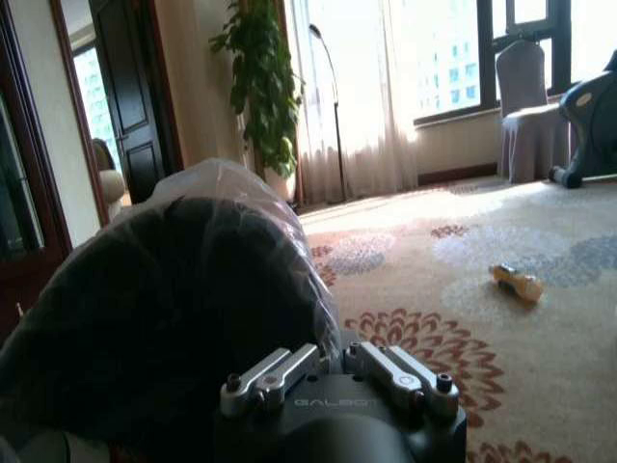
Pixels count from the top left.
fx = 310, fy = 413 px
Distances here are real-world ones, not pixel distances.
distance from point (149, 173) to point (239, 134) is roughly 0.94 m
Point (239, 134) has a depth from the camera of 3.31 m.
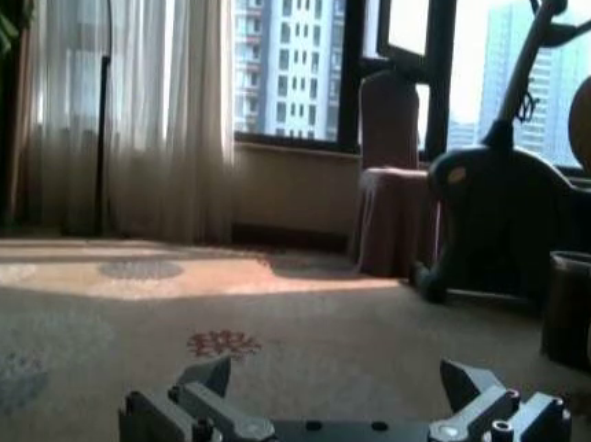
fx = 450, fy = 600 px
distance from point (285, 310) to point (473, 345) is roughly 0.65 m
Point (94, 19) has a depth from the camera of 2.79 m.
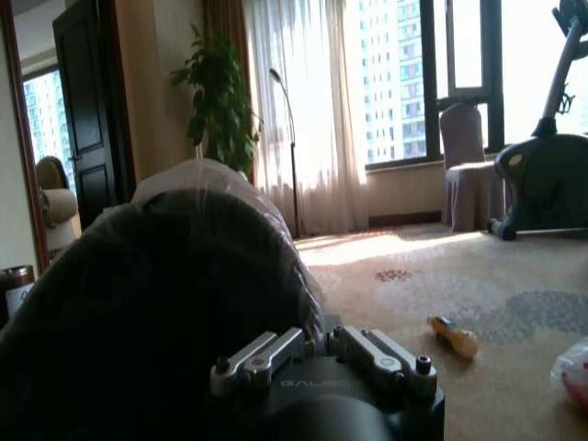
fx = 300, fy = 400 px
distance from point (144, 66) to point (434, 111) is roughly 2.93 m
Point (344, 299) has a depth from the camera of 1.52 m.
